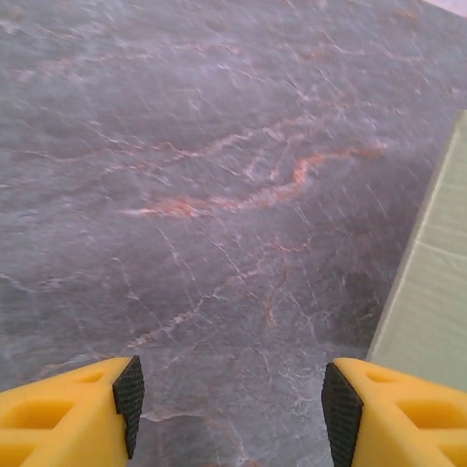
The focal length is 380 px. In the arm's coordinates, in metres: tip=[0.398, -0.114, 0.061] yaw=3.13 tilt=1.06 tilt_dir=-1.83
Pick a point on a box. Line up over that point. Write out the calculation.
Box: pixel (461, 326)
Going straight down, the gripper lands at: (179, 403)
Offset right in the image ≈ 0.074 m
Offset up in the image ≈ 0.018 m
Image right, in the arm's axes = (cos(yaw), sin(yaw)) = (cos(3.13), sin(3.13)) = (-1.000, 0.012)
Image up, in the arm's axes = (-sin(yaw), cos(yaw)) = (-0.012, -1.000)
Move = offset right * image right + offset up * image up = 0.074 * (-1.000, 0.012) + 0.018 * (-0.012, -1.000) = (-0.074, -0.017) m
New position = tip + move = (0.398, -0.114) + (-0.074, -0.017) = (0.324, -0.131) m
Distance to move = sqrt((-0.074)^2 + (-0.017)^2) = 0.076 m
Lined up before moving (within 0.02 m)? 0.076 >= 0.02, so no
